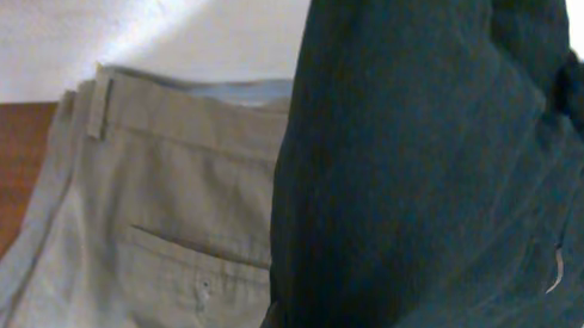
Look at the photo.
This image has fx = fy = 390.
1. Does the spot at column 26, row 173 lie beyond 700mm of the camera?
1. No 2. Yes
1.
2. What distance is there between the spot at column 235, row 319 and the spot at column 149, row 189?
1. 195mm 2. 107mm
2.
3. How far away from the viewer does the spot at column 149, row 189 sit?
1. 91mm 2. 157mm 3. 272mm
3.
